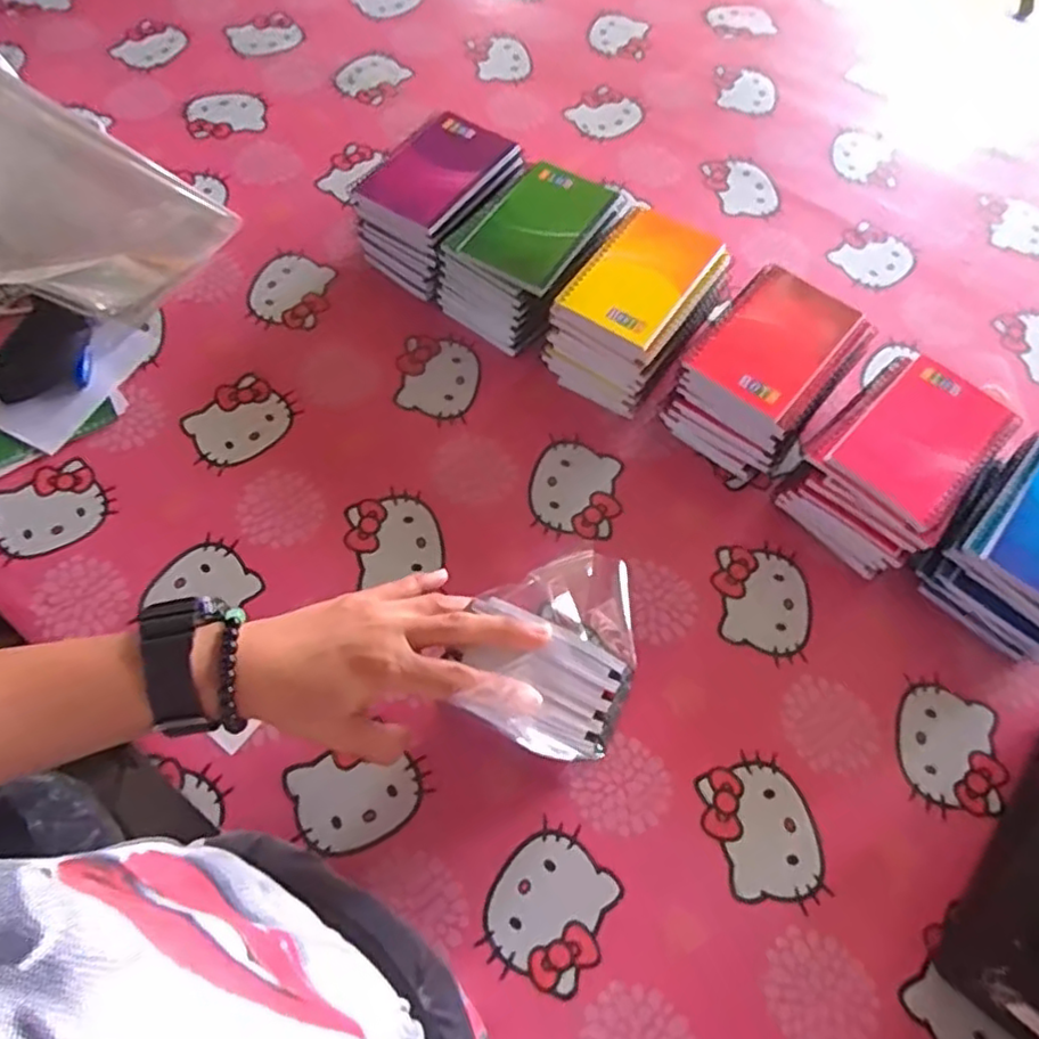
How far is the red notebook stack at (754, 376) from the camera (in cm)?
57.1
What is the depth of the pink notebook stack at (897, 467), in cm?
54.8
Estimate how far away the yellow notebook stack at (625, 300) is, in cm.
59.9
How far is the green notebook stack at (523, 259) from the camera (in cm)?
62.4
